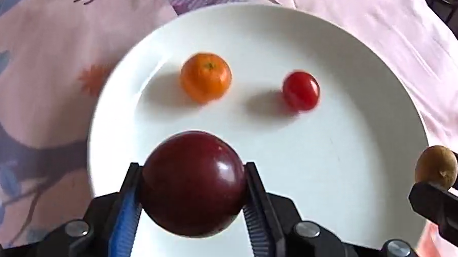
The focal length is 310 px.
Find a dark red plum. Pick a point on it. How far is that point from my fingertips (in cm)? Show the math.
Where the fingertips would meet: at (189, 172), depth ≈ 13.1 cm
Dark red plum: at (191, 183), depth ≈ 9.9 cm
Forward = object depth - fingertip depth = 9.9 - 13.1 = -3.2 cm
Right of the fingertips ≈ 0.1 cm
Down from the fingertips ≈ -0.5 cm
Total distance = √(forward² + right² + down²) = √((-3.2)² + 0.1² + (-0.5)²) = 3.2 cm
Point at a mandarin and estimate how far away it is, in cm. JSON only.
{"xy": [205, 77], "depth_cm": 22.1}
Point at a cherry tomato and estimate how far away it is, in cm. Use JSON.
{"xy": [300, 91], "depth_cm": 22.6}
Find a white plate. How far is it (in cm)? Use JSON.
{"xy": [353, 174], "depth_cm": 21.2}
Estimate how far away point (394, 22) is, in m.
0.324
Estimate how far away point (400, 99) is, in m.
0.227
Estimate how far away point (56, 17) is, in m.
0.287
